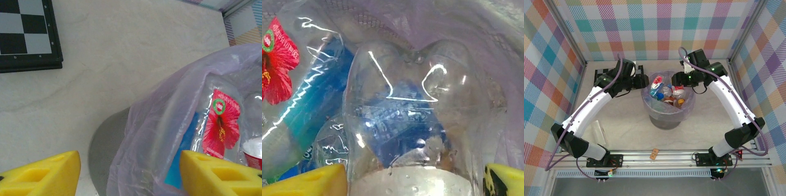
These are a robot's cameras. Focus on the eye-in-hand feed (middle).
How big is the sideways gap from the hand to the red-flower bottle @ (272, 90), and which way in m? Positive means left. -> +0.078
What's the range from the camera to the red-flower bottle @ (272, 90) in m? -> 0.132
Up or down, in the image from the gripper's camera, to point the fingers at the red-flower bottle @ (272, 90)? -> up
